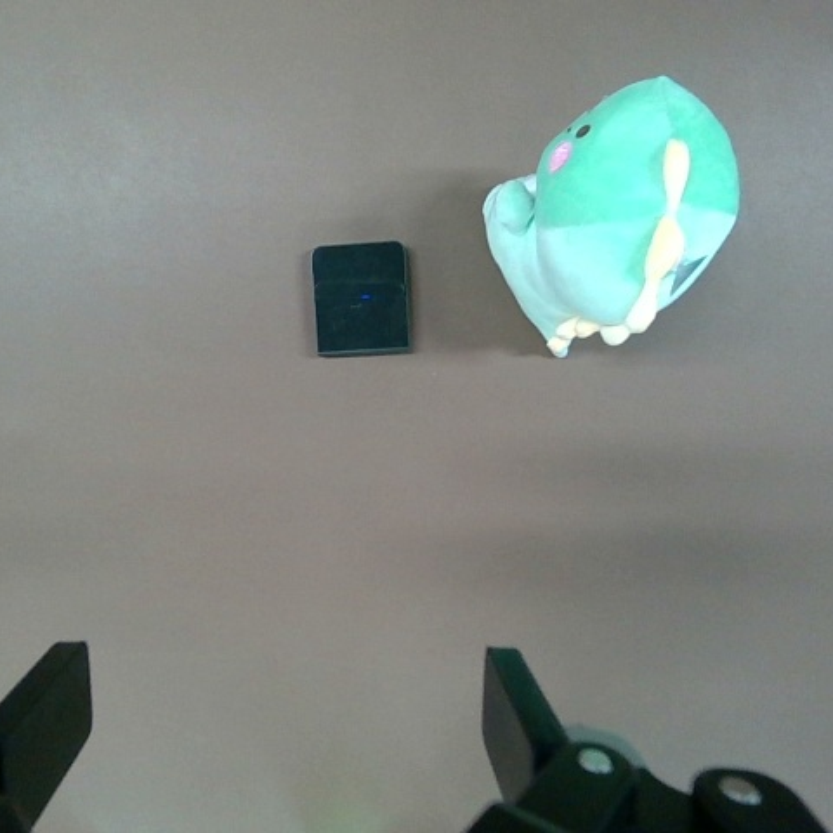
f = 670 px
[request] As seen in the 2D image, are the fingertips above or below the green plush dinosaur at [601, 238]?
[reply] below
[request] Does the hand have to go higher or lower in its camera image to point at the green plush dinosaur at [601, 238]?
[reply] up
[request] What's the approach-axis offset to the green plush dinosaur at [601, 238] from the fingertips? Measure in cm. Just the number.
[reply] 20.3
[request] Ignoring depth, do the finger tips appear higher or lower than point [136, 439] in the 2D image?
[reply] lower
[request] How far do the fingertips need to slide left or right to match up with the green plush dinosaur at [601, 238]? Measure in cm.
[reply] 15.1 to the right
